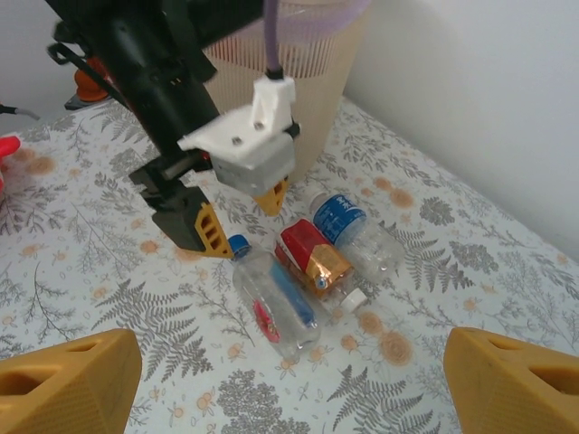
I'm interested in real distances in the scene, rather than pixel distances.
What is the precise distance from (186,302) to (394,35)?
0.595m

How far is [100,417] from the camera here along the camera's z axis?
76mm

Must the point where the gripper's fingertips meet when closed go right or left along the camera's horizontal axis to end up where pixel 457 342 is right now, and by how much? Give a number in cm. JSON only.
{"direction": "right", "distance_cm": 4.1}

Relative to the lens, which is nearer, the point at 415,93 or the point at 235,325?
the point at 235,325

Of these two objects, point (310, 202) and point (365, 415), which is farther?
point (310, 202)

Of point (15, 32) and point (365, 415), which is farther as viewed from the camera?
point (15, 32)

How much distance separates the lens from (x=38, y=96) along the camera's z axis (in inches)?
25.51

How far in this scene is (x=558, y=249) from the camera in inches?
23.86

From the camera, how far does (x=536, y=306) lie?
48.6 cm

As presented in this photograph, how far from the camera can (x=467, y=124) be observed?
632mm

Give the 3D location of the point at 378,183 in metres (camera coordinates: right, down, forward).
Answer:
(0.149, -0.056, 0.603)

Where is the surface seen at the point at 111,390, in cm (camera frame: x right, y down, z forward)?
(-4.1, 4.0, 8.1)

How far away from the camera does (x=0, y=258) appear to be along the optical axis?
44.5 centimetres

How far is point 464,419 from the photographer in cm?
8.5

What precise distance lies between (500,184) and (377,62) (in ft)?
1.098

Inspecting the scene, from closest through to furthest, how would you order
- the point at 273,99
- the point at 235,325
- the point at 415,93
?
the point at 273,99
the point at 235,325
the point at 415,93

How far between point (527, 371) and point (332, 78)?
0.427 metres

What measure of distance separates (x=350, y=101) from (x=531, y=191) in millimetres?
375

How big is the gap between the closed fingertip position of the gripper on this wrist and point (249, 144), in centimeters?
14.6

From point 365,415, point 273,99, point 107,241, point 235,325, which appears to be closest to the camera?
point 273,99

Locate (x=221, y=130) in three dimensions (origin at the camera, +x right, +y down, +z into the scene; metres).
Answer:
(-0.045, -0.055, 0.230)

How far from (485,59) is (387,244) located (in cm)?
35.4

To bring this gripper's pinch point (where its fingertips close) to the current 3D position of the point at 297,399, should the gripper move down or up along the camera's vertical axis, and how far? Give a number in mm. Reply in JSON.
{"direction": "down", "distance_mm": 163}

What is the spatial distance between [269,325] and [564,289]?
436mm

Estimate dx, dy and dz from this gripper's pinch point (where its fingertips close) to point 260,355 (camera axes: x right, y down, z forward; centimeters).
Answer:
(-3.5, 12.6, 31.3)

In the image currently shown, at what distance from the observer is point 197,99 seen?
0.248m

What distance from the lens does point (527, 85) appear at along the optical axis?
21.01 inches
